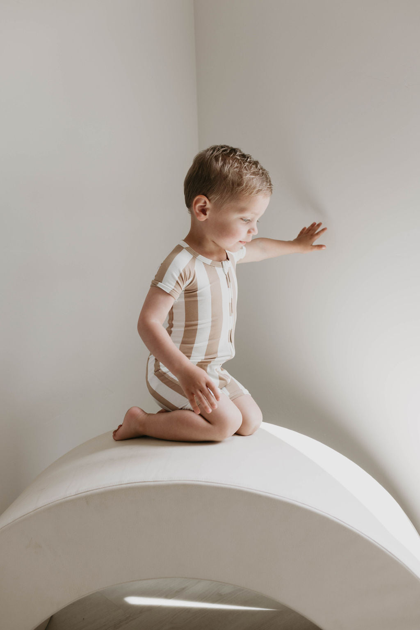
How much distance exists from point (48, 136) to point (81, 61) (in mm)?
251

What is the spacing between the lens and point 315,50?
142cm

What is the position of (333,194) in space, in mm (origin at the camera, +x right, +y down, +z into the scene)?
(339, -331, 1428)

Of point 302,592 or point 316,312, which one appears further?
point 316,312

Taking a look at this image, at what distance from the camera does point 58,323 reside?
60.7 inches

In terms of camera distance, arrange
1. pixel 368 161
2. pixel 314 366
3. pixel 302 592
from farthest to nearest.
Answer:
pixel 314 366, pixel 368 161, pixel 302 592

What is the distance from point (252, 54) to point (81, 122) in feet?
1.88

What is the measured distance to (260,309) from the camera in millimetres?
1768

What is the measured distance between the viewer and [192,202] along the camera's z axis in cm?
125

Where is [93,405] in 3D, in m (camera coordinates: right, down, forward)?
(-0.38, 0.29, 1.68)

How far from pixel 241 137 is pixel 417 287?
79cm

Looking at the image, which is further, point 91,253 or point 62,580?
point 91,253

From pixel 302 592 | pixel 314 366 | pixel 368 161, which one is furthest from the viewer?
pixel 314 366

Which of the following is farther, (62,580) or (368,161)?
(368,161)

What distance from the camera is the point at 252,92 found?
165 centimetres

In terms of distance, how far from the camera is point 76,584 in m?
1.05

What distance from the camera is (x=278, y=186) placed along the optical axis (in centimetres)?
161

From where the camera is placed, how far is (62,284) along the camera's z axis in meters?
1.54

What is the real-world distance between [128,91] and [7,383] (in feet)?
3.15

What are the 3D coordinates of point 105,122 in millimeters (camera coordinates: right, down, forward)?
(-319, -584, 1583)

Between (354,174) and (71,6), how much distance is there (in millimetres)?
914

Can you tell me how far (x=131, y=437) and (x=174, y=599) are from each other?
1.39 ft

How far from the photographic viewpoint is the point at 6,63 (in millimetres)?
1329
